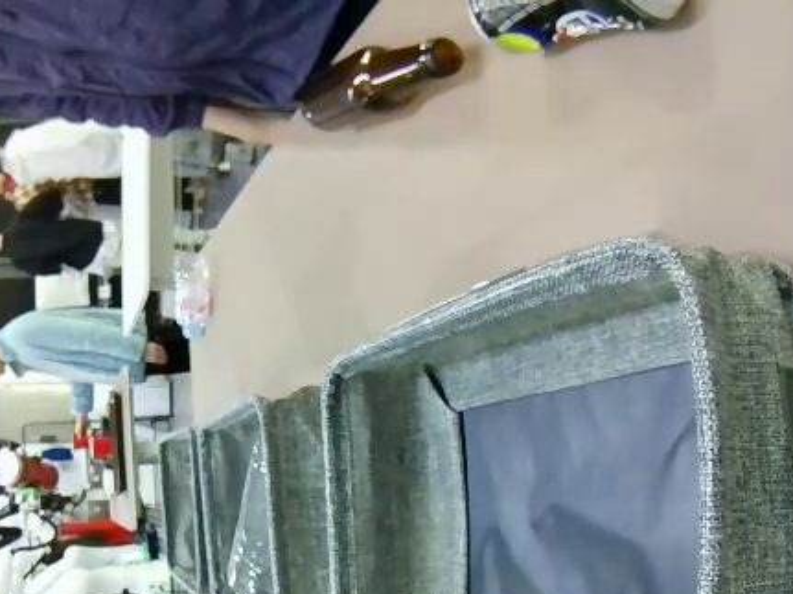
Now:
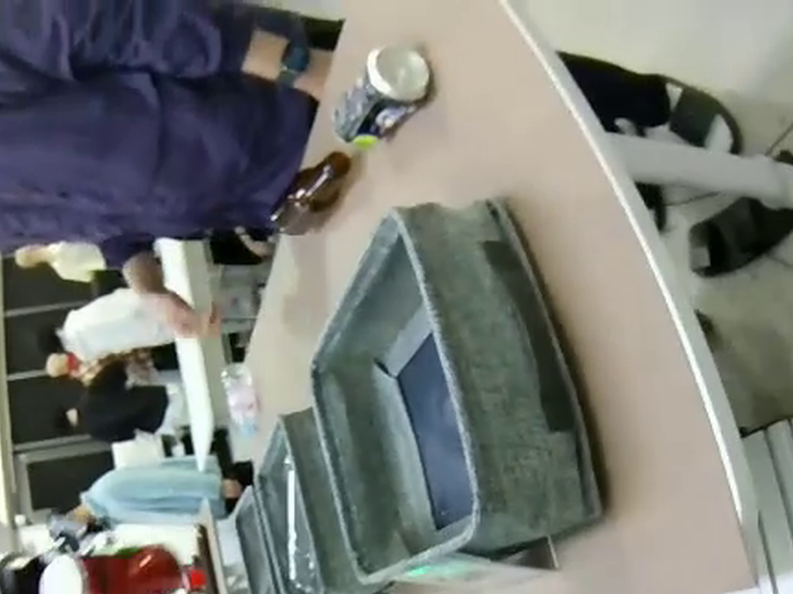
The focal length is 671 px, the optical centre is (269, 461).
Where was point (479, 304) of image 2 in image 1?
[759, 499]
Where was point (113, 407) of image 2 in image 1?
[43, 237]
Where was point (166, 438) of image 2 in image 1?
[93, 277]
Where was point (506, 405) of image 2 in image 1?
out of view
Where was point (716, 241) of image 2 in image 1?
hidden
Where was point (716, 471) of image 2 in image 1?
out of view
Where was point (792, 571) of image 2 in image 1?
out of view
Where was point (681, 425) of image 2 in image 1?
out of view
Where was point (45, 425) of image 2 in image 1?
out of view
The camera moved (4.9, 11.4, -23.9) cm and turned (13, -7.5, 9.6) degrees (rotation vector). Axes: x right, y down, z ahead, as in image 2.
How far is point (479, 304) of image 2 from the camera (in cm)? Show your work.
In image 1: (759, 499)
Lens distortion: too large to triangulate
Depth by eye ≈ 38.3 cm
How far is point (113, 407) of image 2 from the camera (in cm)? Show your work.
In image 1: (43, 237)
Lens distortion: too large to triangulate
Depth by eye ≈ 478.8 cm
